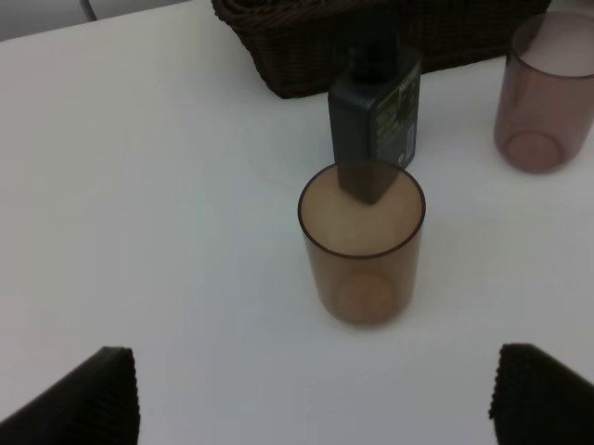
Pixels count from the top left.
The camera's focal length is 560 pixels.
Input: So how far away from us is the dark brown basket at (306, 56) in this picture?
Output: 463 mm
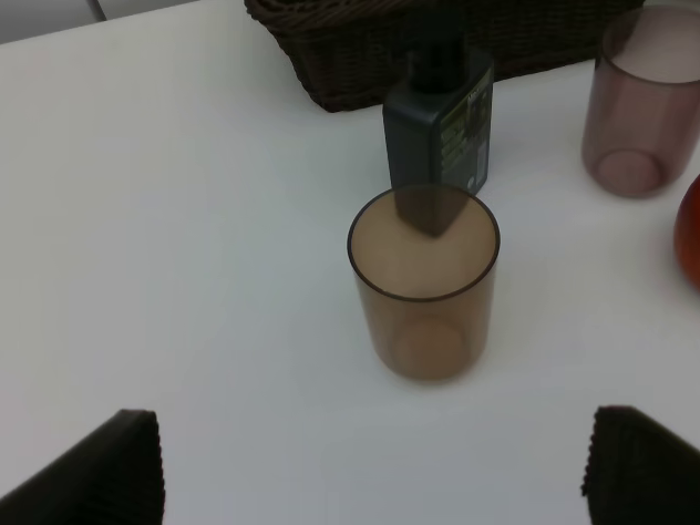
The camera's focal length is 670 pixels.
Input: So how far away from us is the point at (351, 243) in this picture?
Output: 331 mm
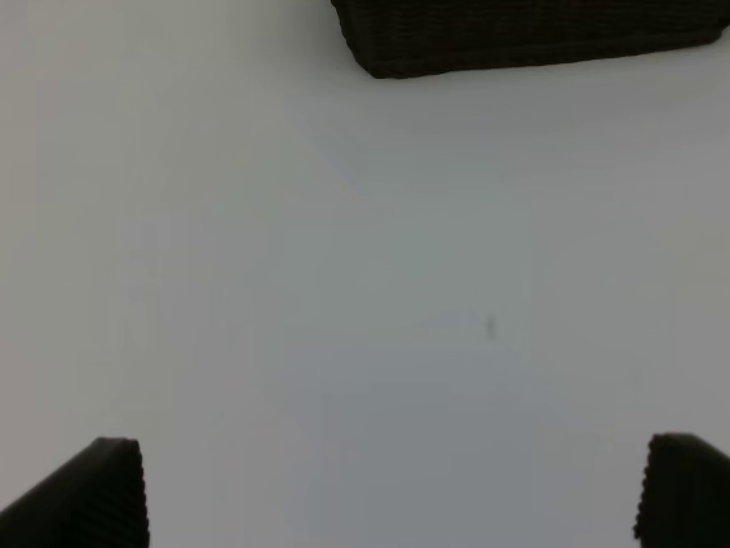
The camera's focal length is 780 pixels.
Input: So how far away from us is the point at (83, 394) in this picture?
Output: 391 mm
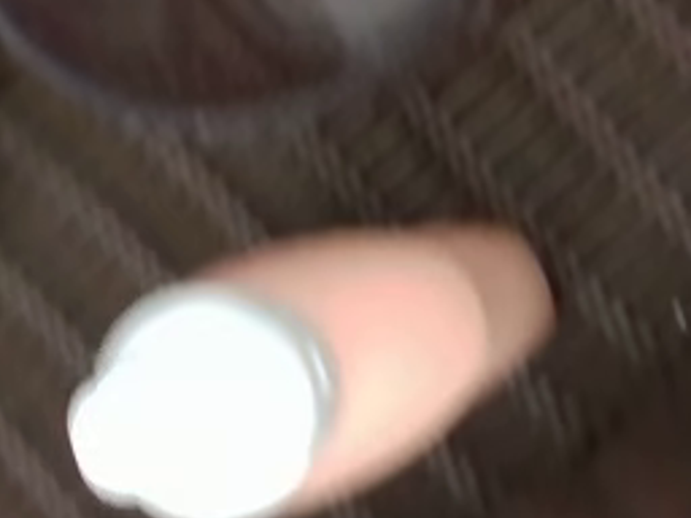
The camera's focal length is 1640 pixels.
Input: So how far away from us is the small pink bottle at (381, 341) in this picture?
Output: 202 mm
